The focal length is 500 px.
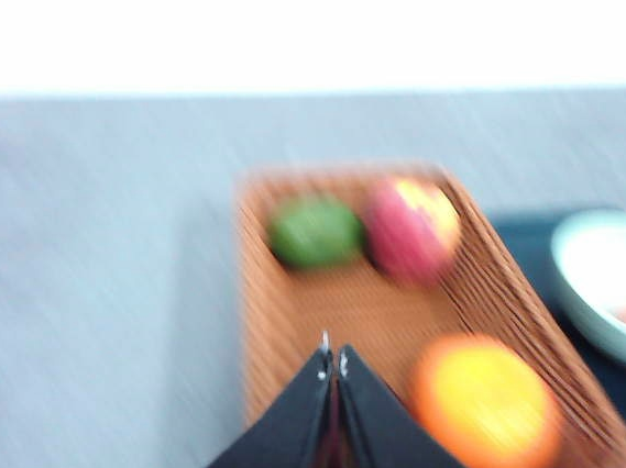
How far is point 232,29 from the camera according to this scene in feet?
2.24

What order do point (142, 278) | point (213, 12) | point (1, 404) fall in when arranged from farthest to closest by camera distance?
point (213, 12) > point (142, 278) > point (1, 404)

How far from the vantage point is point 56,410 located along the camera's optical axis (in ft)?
1.09

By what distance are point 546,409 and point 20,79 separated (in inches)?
28.91

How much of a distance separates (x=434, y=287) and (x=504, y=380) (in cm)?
14.6

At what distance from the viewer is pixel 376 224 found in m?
0.39

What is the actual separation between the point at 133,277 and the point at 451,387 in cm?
28.2

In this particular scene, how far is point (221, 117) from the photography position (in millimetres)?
671

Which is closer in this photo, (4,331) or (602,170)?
(4,331)

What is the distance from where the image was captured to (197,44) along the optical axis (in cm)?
68.8

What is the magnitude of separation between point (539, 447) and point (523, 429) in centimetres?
1.5

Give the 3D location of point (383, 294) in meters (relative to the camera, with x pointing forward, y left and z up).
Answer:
(0.404, -0.057, -0.050)

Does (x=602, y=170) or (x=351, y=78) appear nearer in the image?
(x=602, y=170)

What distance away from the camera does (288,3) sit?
0.67 m

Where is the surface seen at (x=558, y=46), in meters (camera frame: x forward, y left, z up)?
(0.744, -0.370, 0.283)

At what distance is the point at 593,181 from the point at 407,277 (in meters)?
0.32

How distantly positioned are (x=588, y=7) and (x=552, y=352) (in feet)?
2.05

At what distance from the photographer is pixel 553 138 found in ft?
2.11

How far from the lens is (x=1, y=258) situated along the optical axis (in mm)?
447

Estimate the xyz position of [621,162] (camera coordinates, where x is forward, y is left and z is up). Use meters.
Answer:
(0.603, -0.380, 0.089)

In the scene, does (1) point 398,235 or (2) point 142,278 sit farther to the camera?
(2) point 142,278

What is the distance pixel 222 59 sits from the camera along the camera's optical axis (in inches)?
27.75

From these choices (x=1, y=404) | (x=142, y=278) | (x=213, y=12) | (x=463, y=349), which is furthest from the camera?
(x=213, y=12)
